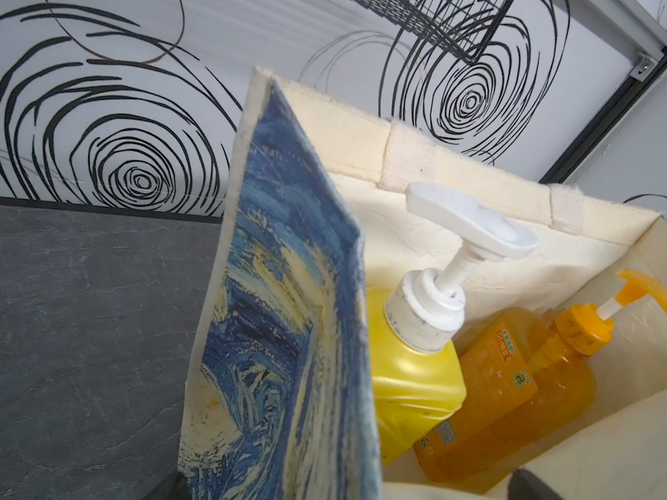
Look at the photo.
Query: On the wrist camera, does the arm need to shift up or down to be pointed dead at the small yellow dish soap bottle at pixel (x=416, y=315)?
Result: up
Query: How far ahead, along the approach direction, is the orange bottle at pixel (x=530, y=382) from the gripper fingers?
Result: approx. 145 mm
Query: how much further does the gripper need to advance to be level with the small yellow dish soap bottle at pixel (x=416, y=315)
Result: approx. 68 mm
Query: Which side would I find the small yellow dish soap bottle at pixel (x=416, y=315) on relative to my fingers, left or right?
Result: right
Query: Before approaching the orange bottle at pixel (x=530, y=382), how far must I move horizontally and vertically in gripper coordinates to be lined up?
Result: right by 144 mm and down by 92 mm
